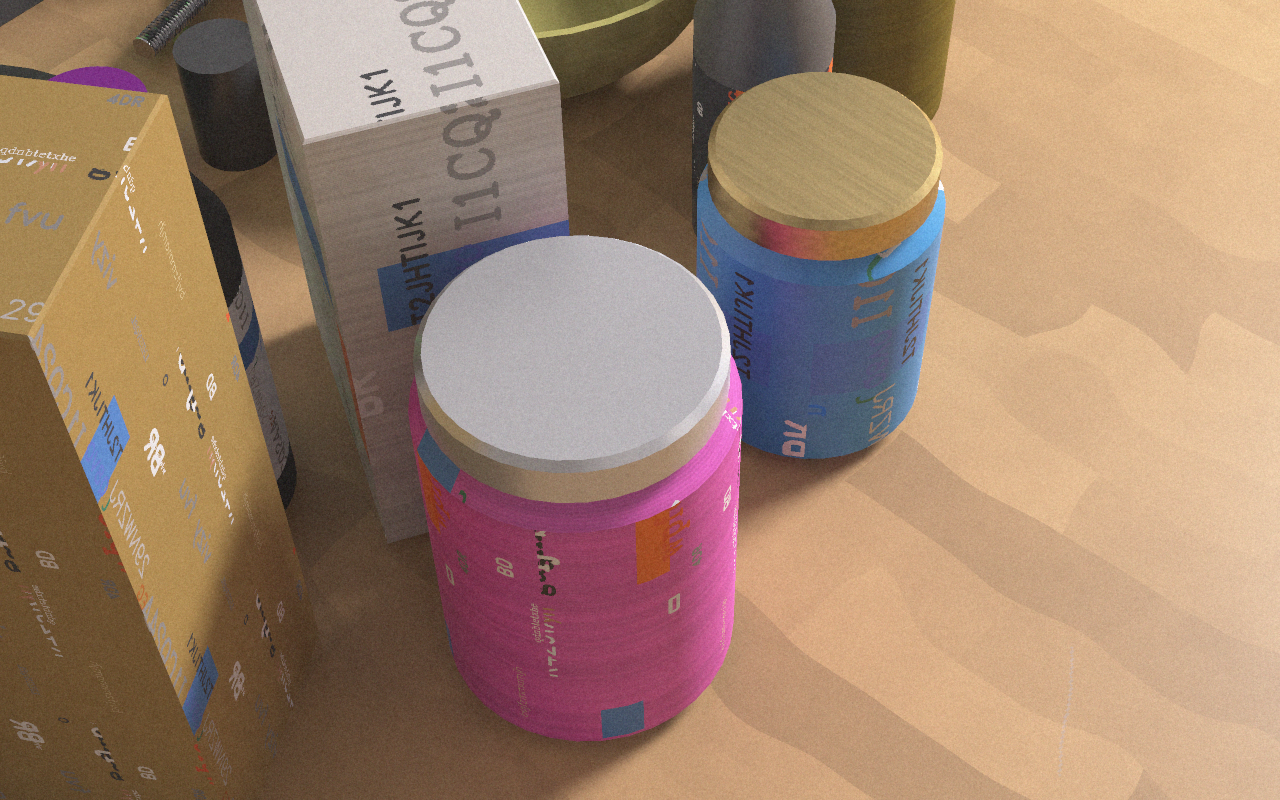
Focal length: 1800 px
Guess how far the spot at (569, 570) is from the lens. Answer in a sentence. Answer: The depth of the spot at (569, 570) is 419 millimeters.
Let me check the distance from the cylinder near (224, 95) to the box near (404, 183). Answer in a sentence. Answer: The vector from the cylinder near (224, 95) to the box near (404, 183) has a length of 206 millimeters.
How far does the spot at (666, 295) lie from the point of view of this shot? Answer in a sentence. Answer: The spot at (666, 295) appears at a camera distance of 427 millimeters.
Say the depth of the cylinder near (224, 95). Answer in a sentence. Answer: The cylinder near (224, 95) sits 608 millimeters from the camera.
